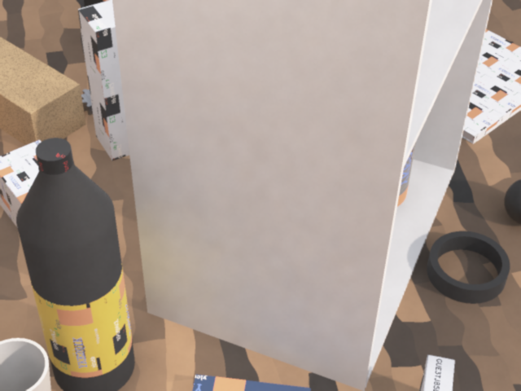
Input: Compute the depth of the bottle seen at [76, 273] in camera coordinates. (Unit: meters)
Output: 0.817 meters.
Input: I need to know: is pixel [67, 107] nearer the camera than pixel [435, 322] is? (yes/no)
Output: No.
Input: When you look at this picture and think about how far things are from the camera, which would you say is nearer, pixel [37, 274] or pixel [7, 129]?
Output: Pixel [37, 274].
Input: Estimate the extra distance from the camera to pixel [504, 41] compared with pixel [315, 224]. (Unit: meters)
Output: 0.588 meters.
Input: From where this photo was taken, how far away is pixel [518, 331]? (Unit: meters)
Output: 1.028 meters.
